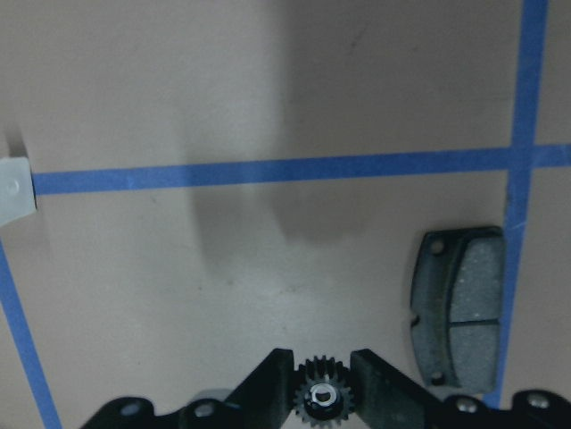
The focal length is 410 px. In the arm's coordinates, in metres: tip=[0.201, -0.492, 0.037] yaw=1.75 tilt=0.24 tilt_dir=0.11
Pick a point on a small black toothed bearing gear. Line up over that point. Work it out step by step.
Small black toothed bearing gear: pixel (324, 398)
Where the gripper would land: (319, 364)
Gap right in the picture ≈ 0.000 m
Gap up in the picture ≈ 0.005 m, ignoring height (the point only appears below the landing spot because of the viewpoint)
Picture right, in the arm's axes = (cos(yaw), sin(yaw)) = (cos(1.75), sin(1.75)) = (-0.178, 0.984)
Picture up, in the arm's axes = (-sin(yaw), cos(yaw)) = (-0.984, -0.178)
Move = gap right × picture right + gap up × picture up = 0.000 × (-0.178, 0.984) + 0.005 × (-0.984, -0.178) = (-0.005, -0.001) m
New position = tip + move = (0.201, -0.492) + (-0.005, -0.001) = (0.196, -0.493) m
Distance to move = √((-0.005)² + (-0.001)²) = 0.005 m
Lined up before moving (within 0.02 m)? 0.005 < 0.02, so yes
